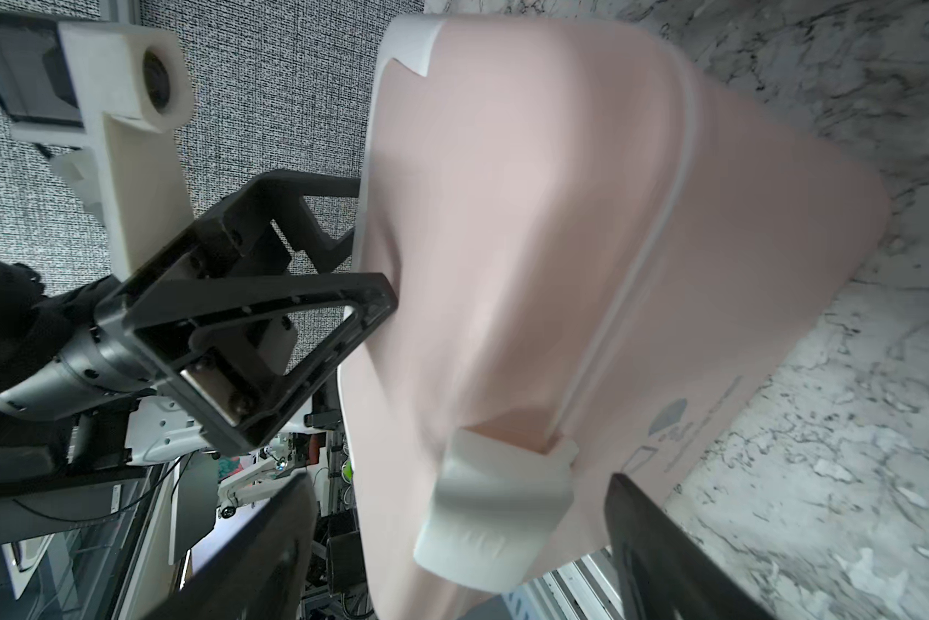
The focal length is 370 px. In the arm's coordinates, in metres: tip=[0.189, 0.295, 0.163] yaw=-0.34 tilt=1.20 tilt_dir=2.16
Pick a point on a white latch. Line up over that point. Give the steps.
White latch: at (495, 511)
Spot straight below the gripper: (469, 497)
Offset right in the picture ≈ 0.007 m
Offset up in the picture ≈ -0.001 m
Picture right, in the arm's axes = (cos(yaw), sin(yaw)) = (cos(-0.34), sin(-0.34)) = (0.943, -0.333)
Picture up, in the arm's axes = (-sin(yaw), cos(yaw)) = (0.333, 0.943)
Move = offset right × picture right + offset up × picture up = 0.007 × (0.943, -0.333) + (-0.001) × (0.333, 0.943) = (0.006, -0.003) m
Goal = tip + move = (0.189, 0.295) + (0.006, -0.003) = (0.195, 0.292) m
Length of the move = √(0.006² + (-0.003)²) = 0.007 m
Lined up to begin with (within 0.02 m)? 0.007 < 0.02, so yes
